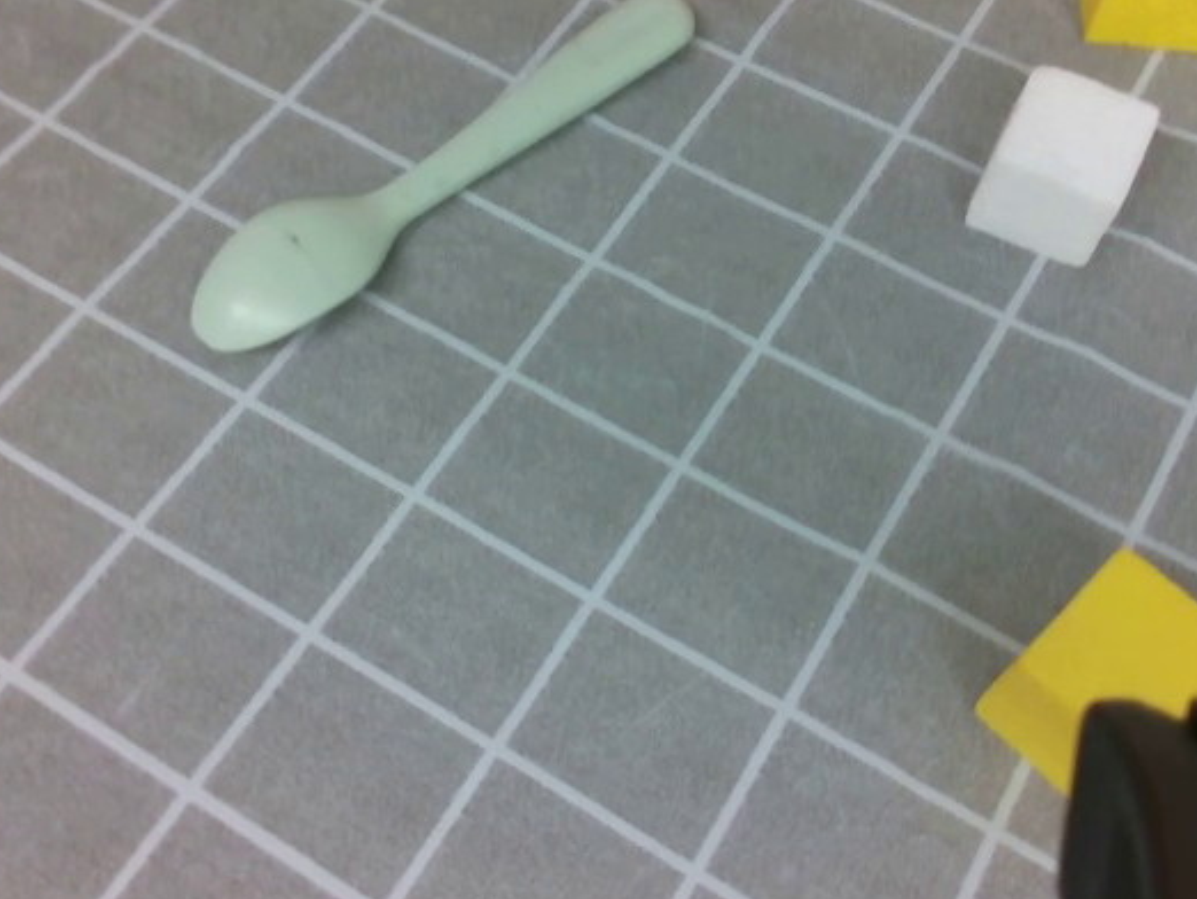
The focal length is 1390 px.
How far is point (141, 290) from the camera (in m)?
0.34
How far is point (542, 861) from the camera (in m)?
0.28
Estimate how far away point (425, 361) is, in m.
0.33
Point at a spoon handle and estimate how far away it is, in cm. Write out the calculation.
Location: (650, 26)
Endpoints: (519, 84), (551, 132)
Size in the image = √((551 - 519)² + (132 - 84)²) = 58 px
Real size ≈ 1.5 cm
Distance = focal length · real size / size in the image = 1390 · 1.5 / 58 = 35.9 cm
